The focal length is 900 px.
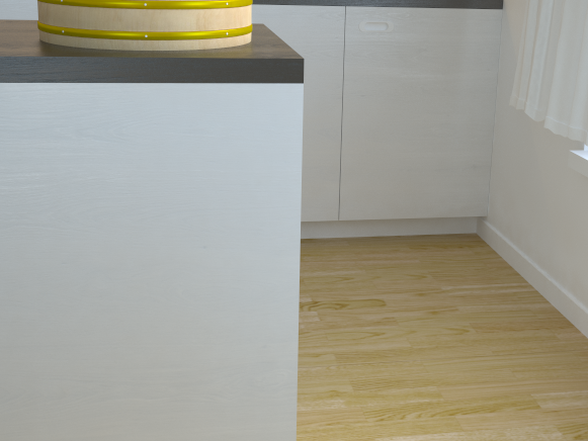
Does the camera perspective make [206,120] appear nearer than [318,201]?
Yes

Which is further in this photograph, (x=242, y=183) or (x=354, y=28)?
(x=354, y=28)

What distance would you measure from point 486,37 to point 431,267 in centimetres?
89

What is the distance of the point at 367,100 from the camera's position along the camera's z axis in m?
3.30

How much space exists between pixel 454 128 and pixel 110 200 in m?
2.17

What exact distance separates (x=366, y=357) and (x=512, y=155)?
3.61 ft

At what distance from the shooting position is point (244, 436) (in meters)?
1.60

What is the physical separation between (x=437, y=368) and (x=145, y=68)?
1414 mm

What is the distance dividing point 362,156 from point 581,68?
3.68 ft

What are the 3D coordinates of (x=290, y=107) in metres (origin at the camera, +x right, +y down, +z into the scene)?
(0.00, -0.18, 1.44)

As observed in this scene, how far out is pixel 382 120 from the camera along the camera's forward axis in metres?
3.33

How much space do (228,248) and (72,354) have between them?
0.31 m

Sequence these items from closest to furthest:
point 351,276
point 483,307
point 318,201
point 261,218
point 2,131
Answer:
point 2,131
point 261,218
point 483,307
point 351,276
point 318,201

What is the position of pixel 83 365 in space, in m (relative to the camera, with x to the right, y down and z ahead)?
(-0.35, 0.24, 1.52)

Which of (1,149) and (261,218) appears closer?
(1,149)

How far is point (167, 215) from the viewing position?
146cm

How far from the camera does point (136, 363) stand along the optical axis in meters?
1.53

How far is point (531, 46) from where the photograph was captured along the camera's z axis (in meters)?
2.84

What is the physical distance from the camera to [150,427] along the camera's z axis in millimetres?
1571

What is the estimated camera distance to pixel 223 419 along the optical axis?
1.59 meters

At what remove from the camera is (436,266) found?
3.25 meters

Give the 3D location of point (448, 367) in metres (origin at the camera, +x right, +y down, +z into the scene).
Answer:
(0.43, 0.41, 2.49)

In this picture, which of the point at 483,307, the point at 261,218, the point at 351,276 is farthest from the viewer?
the point at 351,276
